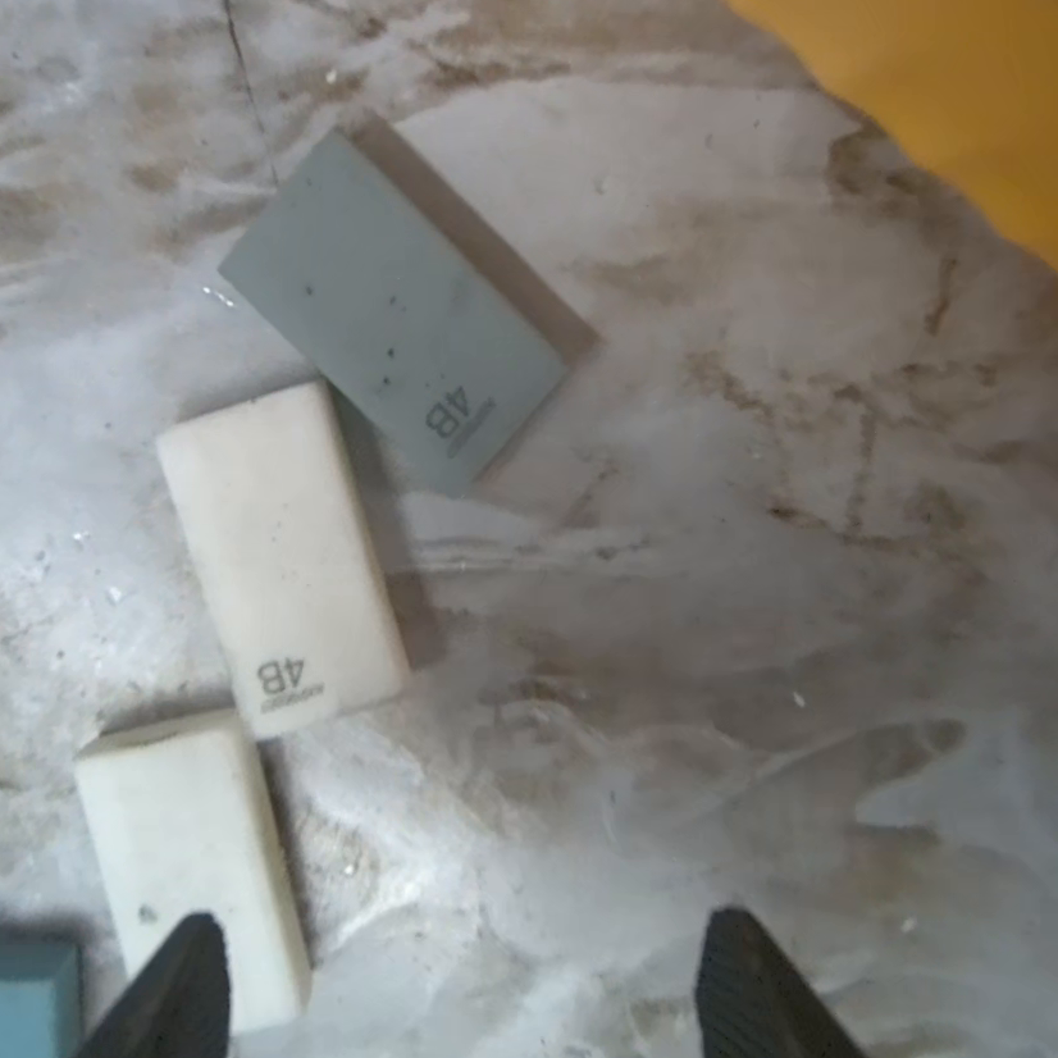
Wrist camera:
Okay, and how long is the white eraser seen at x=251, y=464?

around 4.3cm

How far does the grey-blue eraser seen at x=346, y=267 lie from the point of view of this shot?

around 11.6cm

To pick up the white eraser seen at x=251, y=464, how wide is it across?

around 2.4cm

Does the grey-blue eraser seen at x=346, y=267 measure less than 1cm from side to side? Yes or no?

no

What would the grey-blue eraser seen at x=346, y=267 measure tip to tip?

around 4.4cm

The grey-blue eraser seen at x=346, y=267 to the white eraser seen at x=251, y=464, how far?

around 2.8cm

